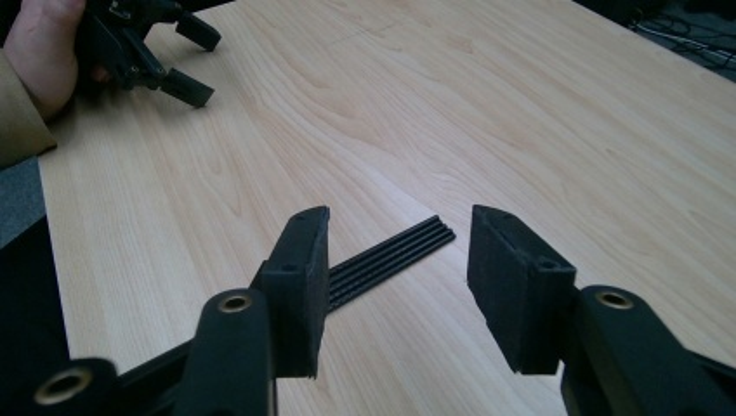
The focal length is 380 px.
[request] What is the distance between the camera and the spot at (289, 148)?
A) 9.5 centimetres
B) 17.5 centimetres
C) 32.4 centimetres
[reply] C
[request] For this image, is the spot at (547, 293) less than 15 centimetres away from the camera?
A) No
B) Yes
[reply] B
[request] Find the depth of the spot at (98, 203).
A) 62.1 centimetres
B) 28.9 centimetres
[reply] B
[request] What distance separates the spot at (391, 120) from the spot at (98, 203)?
A) 206.0 centimetres
B) 101.7 centimetres
C) 50.3 centimetres
D) 24.8 centimetres
[reply] D
[request] Which has the larger depth value, the spot at (21, 148) or the spot at (448, 245)?
A) the spot at (21, 148)
B) the spot at (448, 245)
[reply] A
[request] So how far away from us is the spot at (391, 120) in this picture?
A) 34.3 centimetres
B) 21.2 centimetres
C) 13.1 centimetres
[reply] A
